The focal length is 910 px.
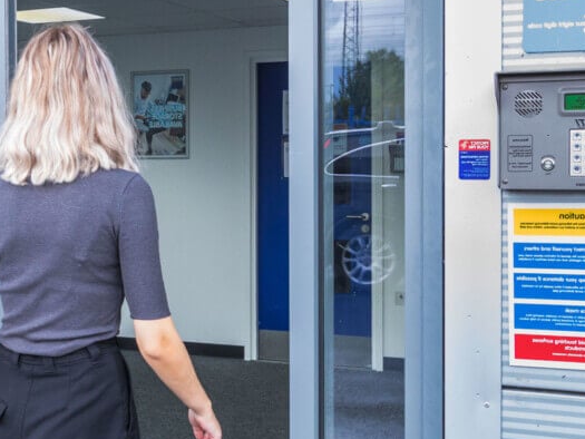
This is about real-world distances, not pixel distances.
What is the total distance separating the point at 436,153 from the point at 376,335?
50cm

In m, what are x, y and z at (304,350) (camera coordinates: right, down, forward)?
(0.03, 0.35, 2.41)

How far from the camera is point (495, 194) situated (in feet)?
7.03

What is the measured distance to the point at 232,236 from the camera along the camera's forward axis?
726cm

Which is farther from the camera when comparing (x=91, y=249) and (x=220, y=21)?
(x=220, y=21)

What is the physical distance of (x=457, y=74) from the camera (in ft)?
7.12

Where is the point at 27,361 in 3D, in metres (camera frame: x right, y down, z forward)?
(-0.51, 0.27, 1.73)

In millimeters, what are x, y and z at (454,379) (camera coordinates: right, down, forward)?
(387, 383, 2207)

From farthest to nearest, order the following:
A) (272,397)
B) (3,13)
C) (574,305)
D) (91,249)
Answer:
(272,397) → (3,13) → (574,305) → (91,249)

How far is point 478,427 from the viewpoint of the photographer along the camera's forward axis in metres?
2.19

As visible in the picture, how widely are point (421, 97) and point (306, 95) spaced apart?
0.30 m

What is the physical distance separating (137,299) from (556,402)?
1.02 m

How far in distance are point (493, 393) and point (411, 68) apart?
819 millimetres

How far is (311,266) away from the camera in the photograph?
2.39 meters

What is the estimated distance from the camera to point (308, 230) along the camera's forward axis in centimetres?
239

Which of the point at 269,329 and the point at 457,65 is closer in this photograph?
the point at 457,65

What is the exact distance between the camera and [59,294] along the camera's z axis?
1724mm

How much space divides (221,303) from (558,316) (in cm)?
534

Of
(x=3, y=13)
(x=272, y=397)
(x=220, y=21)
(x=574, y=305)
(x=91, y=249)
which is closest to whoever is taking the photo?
(x=91, y=249)

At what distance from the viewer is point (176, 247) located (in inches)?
293

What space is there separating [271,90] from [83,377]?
5.61m

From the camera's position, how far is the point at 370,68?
2368 mm

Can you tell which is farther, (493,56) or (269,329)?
(269,329)
